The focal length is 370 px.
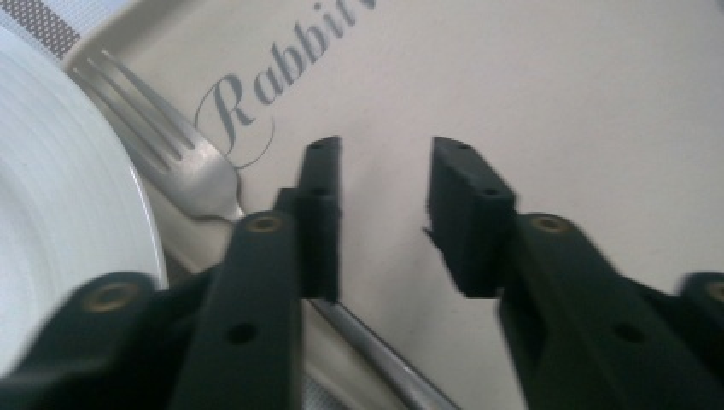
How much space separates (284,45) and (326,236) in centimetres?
9.6

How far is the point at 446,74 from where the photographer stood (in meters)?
0.15

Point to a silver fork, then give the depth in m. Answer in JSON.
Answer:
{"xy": [175, 161], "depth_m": 0.129}

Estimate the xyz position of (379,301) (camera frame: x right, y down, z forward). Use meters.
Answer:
(0.006, 0.034, 0.130)

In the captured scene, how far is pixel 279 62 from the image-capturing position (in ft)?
0.47

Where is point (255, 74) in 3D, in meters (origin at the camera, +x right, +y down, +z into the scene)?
(-0.041, -0.050, 0.142)

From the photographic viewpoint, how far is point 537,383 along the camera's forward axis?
6.5 cm

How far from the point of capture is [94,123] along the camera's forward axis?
0.323ft

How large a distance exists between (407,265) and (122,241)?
0.09 m

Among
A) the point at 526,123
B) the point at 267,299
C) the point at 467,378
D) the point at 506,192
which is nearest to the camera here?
the point at 267,299

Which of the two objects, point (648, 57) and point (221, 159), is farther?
point (648, 57)

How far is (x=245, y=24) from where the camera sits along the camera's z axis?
0.475 ft

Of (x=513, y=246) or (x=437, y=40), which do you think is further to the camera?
(x=437, y=40)

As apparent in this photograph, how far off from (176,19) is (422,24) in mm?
97

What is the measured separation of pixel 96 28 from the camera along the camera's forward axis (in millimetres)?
127

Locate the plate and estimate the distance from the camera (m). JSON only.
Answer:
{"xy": [58, 222], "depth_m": 0.097}

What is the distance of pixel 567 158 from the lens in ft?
0.50

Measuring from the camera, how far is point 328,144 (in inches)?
4.17

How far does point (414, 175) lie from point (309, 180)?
62 mm
